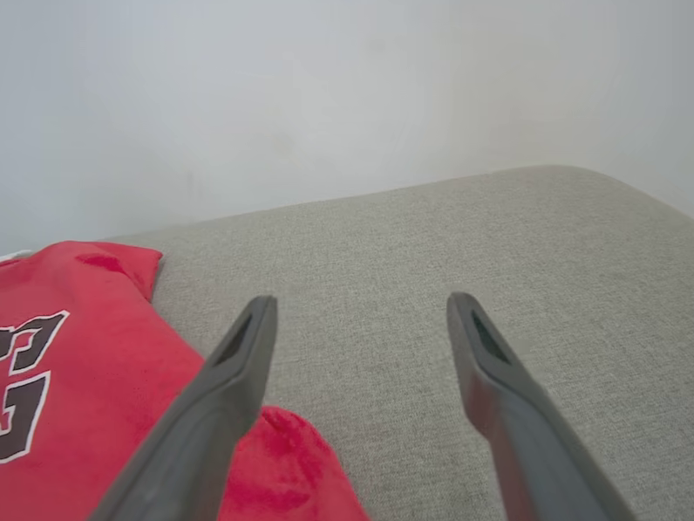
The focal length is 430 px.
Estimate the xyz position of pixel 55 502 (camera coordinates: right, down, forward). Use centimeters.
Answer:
(-11.8, 9.8, 17.0)

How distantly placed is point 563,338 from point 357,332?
0.115 metres

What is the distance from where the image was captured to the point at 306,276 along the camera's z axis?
30.5 cm

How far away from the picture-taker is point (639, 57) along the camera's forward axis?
558 mm

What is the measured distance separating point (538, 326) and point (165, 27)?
522 millimetres

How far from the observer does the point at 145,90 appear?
21.54 inches

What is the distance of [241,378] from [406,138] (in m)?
0.551

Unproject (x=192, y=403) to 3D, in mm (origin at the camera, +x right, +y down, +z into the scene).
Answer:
(-27, 25, 76)

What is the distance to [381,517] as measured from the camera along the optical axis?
6.29 inches

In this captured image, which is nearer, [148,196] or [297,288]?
[297,288]

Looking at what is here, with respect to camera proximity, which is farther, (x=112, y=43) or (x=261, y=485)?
(x=112, y=43)

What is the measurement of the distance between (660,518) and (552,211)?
262 millimetres

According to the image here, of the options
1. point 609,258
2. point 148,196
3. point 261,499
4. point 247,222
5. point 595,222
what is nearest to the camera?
point 261,499

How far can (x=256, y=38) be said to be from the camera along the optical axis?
0.531 meters

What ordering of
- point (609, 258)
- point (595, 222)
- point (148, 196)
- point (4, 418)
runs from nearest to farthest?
point (4, 418), point (609, 258), point (595, 222), point (148, 196)

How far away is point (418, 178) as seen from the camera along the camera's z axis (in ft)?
2.016

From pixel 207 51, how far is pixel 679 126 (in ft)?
2.145

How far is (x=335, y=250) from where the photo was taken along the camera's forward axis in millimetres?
333

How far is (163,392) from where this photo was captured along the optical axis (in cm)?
19.6

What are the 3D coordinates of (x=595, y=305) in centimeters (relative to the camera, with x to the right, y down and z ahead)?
(14.9, 2.6, 24.4)

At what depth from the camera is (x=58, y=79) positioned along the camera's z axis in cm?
53.6

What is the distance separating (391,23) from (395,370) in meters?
0.464

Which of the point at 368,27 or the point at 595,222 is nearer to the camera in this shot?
the point at 595,222
